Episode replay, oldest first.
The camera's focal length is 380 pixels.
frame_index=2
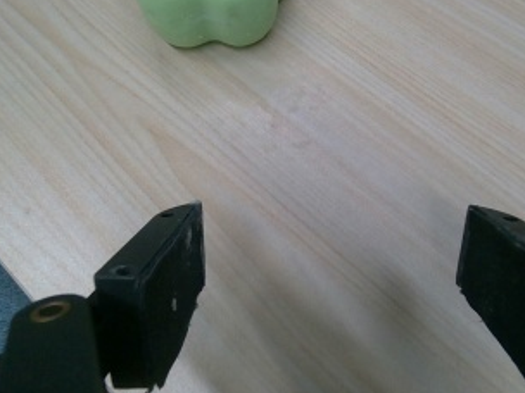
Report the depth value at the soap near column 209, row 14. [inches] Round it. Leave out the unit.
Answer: 5
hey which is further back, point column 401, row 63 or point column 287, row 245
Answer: point column 401, row 63
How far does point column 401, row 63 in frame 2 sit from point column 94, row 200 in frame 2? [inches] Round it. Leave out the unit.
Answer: 5
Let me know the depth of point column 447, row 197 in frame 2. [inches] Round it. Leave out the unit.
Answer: 5
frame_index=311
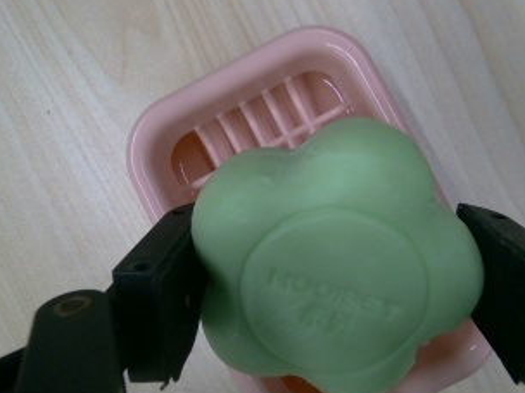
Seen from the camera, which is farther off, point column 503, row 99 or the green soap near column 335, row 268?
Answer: point column 503, row 99
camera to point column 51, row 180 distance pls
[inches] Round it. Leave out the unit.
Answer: 6
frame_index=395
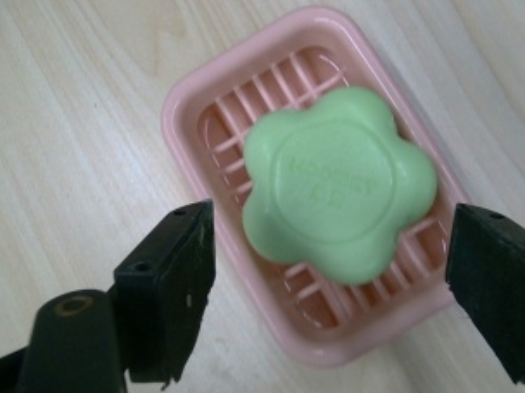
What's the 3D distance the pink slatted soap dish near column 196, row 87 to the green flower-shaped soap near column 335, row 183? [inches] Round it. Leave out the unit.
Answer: 3
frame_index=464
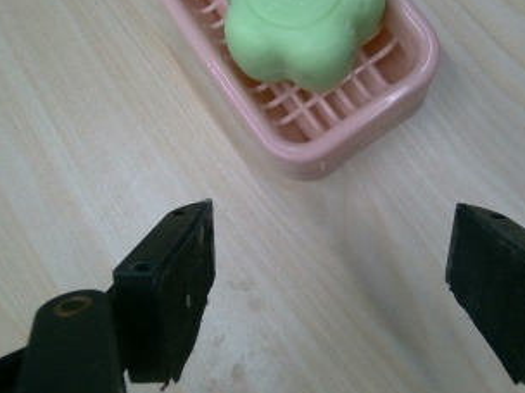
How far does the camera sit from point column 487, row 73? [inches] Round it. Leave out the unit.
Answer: 7
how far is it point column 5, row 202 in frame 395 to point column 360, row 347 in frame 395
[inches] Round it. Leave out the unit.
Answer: 7
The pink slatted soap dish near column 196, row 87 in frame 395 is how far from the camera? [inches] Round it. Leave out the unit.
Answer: 6
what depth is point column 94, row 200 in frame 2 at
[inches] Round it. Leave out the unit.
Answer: 6
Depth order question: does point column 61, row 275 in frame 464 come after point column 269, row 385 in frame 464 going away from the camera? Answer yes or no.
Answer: yes
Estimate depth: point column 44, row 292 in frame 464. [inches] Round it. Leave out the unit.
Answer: 8
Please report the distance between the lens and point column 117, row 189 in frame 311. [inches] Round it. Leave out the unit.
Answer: 6
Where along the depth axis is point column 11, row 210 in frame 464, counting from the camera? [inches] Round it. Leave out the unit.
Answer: 8
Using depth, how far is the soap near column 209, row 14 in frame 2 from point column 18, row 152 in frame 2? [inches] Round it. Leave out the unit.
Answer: 3
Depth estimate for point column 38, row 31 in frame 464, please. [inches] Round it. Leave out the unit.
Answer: 9
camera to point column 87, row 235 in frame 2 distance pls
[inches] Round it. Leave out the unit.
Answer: 5
